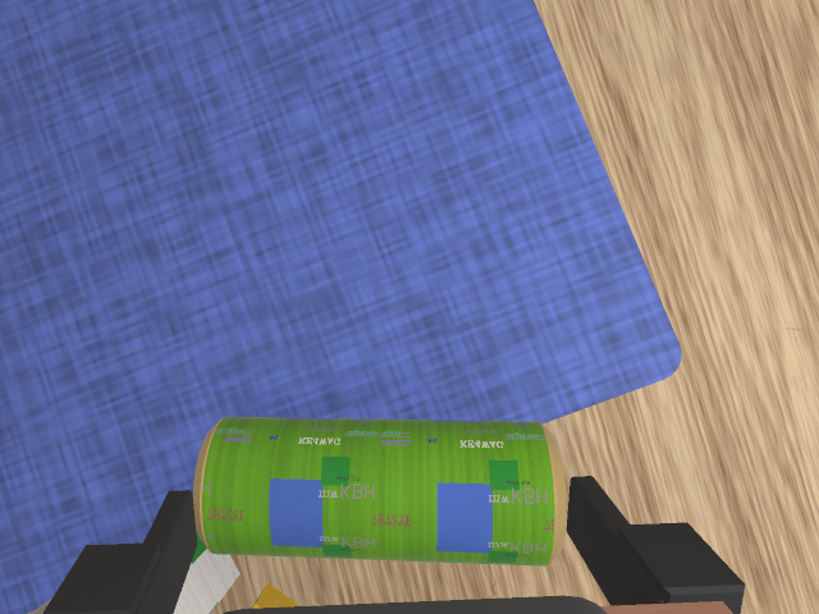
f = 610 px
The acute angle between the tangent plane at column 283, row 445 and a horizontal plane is 46 deg.
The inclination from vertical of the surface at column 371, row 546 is 52 deg.
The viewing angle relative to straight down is 3 deg.
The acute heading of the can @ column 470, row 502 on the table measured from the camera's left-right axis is 0 deg.
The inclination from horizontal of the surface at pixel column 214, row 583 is 90 deg.
